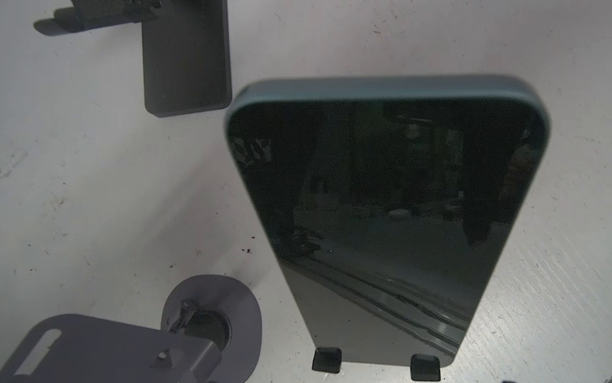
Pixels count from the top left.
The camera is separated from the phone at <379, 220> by 8 centimeters.
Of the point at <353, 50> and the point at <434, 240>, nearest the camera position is the point at <434, 240>.
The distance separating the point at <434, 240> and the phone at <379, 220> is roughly 2 centimeters.
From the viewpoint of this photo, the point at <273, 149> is 7 centimeters away.
